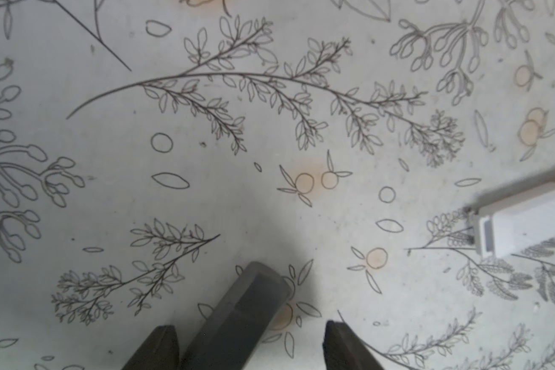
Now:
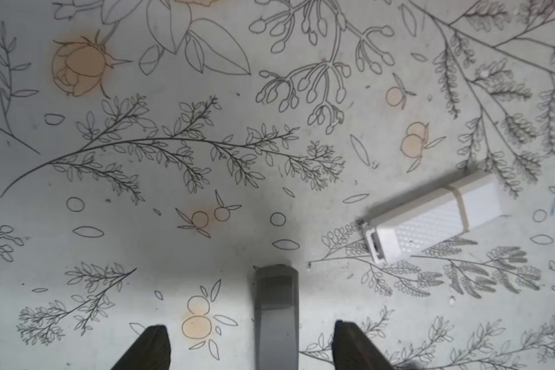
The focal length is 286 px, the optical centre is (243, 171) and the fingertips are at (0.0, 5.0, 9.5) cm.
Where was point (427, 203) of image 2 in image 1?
[544, 195]
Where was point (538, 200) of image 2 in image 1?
out of view
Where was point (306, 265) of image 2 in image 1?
[406, 252]
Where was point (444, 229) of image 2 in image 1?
out of view
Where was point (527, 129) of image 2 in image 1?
out of view
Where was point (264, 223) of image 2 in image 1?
[371, 197]
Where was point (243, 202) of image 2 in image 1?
[354, 169]
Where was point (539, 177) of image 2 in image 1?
out of view
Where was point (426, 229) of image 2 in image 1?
[541, 222]
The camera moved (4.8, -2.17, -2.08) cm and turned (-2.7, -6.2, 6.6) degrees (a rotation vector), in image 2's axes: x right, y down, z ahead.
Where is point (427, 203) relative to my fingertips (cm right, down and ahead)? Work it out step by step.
Same point in image 1: (544, 195)
Lens distortion: small
Corrected for the turn = (544, 195) rotated by (2.7, 6.2, -6.6) degrees = (618, 142)
Shift in x = 618 - 427 = 191 px
Pixels from centre = 618 - 243 = 375 px
Depth = (focal length · move right - pixels from centre · move ahead) / shift = (286 · 4.8 - 375 · (-2.08)) / 191 = (1372.8 - (-780)) / 191 = 2152.8 / 191 = 11.3 cm
Right of the camera = (x - centre x) · depth / focal length = (427 - 243) · 11.3 / 286 = 7.3 cm
Down from the camera = (y - centre y) · depth / focal length = (203 - 171) · 11.3 / 286 = 1.3 cm
From the fingertips = (right, down, depth) - fingertips = (7.3, 1.3, 11.3) - (0.0, 5.0, 9.5) = (7.3, -3.7, 1.8) cm
If I closed now, would that point be between the fingertips? no
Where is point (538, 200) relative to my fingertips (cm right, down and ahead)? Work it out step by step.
Same point in image 1: out of view, so can't triangulate
Depth by eye ≈ 12.3 cm
Right of the camera = (x - centre x) · depth / focal length = (538 - 243) · 12.3 / 286 = 12.7 cm
Down from the camera = (y - centre y) · depth / focal length = (200 - 171) · 12.3 / 286 = 1.2 cm
From the fingertips = (right, down, depth) - fingertips = (12.7, 1.2, 12.3) - (0.0, 5.0, 9.5) = (12.7, -3.8, 2.8) cm
If I closed now, would that point be between the fingertips? no
